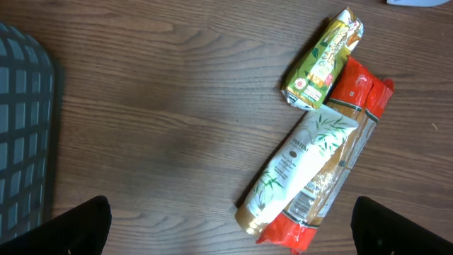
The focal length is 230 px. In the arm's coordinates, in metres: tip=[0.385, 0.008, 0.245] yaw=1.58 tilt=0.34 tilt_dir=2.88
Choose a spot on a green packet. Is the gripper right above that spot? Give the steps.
Green packet: at (308, 81)
Going straight down, the gripper lands at: (210, 129)
Gap right in the image ≈ 0.129 m
Gap up in the image ≈ 0.070 m
Image right, in the arm's axes = (cos(yaw), sin(yaw)) = (cos(1.58), sin(1.58)) = (-0.009, 1.000)
Image up, in the arm's axes = (-sin(yaw), cos(yaw)) = (-1.000, -0.009)
Move = gap right × image right + gap up × image up = 0.129 × (-0.009, 1.000) + 0.070 × (-1.000, -0.009) = (-0.071, 0.128) m
Target = tip + move = (0.385, 0.008) + (-0.071, 0.128) = (0.314, 0.136) m
Length of the move = √((-0.071)² + 0.128²) = 0.146 m
Lined up (within 0.02 m)? 0.146 ≥ 0.02, so no
